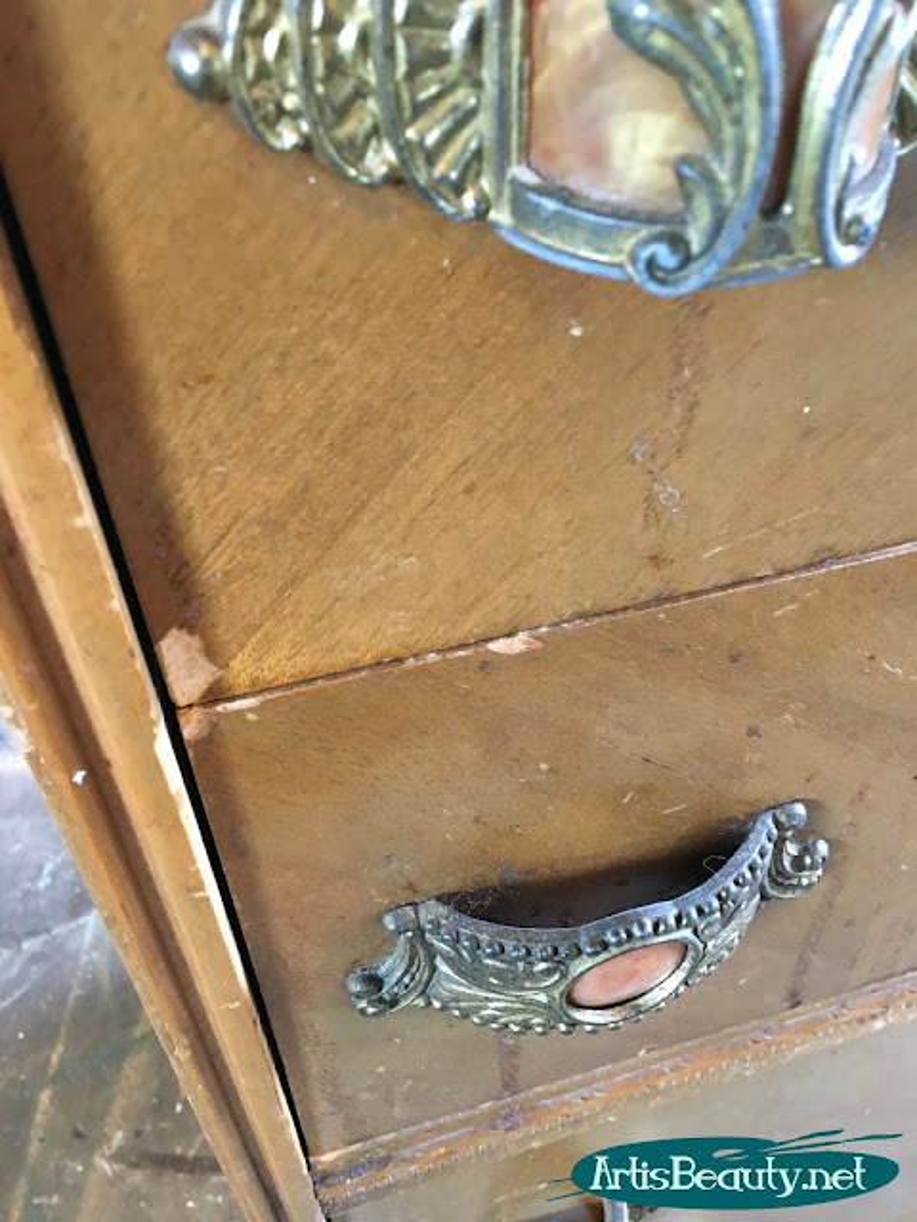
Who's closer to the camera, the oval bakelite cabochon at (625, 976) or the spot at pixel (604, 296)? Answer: the spot at pixel (604, 296)
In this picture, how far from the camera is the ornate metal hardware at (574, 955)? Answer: 27.4 cm
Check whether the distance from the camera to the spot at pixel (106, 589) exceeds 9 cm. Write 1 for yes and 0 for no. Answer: 1
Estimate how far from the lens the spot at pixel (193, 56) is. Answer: 17.7 cm
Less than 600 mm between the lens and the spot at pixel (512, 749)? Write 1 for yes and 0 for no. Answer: 1
